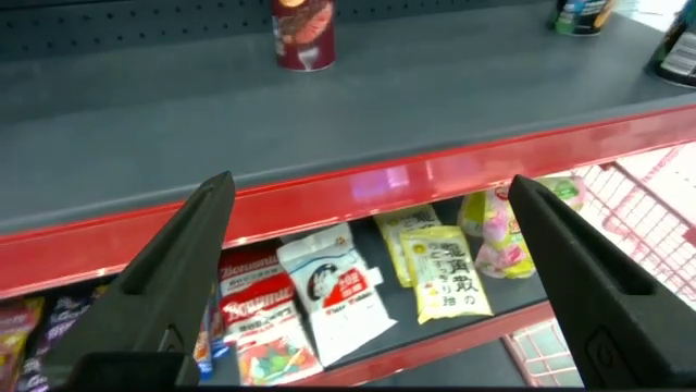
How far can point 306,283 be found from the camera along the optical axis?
61.5cm

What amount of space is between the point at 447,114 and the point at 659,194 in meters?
0.46

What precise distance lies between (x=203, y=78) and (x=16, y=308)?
56.9cm

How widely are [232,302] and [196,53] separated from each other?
0.39 meters

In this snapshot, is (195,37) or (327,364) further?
(327,364)

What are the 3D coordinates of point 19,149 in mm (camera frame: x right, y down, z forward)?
(-269, -43, 291)

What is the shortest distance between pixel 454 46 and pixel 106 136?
383 millimetres

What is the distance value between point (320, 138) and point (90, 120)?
0.703 feet

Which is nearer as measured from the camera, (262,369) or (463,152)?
(463,152)

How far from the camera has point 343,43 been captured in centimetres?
44.1

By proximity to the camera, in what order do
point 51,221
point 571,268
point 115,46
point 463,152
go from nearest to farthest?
point 571,268 → point 51,221 → point 463,152 → point 115,46

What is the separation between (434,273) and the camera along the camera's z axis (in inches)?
25.77

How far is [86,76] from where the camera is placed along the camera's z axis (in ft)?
1.27

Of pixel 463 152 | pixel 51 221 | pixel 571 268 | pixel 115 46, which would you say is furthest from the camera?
pixel 115 46

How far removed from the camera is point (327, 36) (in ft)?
1.20

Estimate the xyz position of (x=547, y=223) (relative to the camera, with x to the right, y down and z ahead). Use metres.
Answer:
(0.058, 0.006, 0.104)

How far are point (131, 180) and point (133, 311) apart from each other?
8.76 inches

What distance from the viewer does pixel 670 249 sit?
54.2 cm

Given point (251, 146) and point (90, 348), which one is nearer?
point (90, 348)

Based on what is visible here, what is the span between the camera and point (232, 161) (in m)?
0.27

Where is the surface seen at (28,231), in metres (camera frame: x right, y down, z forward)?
(-0.204, 0.018, 0.228)

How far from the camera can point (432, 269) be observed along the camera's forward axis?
2.171ft

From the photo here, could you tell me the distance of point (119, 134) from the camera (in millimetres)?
305
